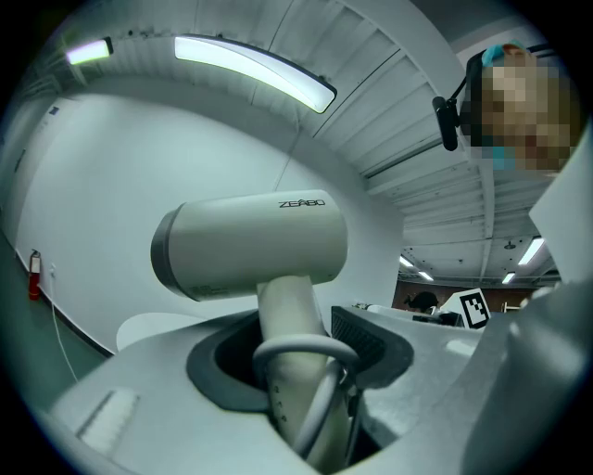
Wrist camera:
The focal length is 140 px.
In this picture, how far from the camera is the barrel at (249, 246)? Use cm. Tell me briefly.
Roughly 9.0 cm from the viewpoint.

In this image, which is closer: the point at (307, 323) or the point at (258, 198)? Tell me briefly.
The point at (307, 323), by the look of it.

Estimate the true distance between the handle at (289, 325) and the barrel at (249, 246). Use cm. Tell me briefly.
Best guess: 5.6 cm.

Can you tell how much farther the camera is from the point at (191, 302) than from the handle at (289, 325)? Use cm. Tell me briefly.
Around 64.3 cm deeper.

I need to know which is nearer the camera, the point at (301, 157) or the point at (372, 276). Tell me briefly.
Closer: the point at (301, 157)

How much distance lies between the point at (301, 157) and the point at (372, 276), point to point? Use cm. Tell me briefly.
Around 141.5 cm, point to point.

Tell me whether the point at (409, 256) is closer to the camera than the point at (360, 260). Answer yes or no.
No

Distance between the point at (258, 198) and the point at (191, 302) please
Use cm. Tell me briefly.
Around 100.0 cm, point to point.

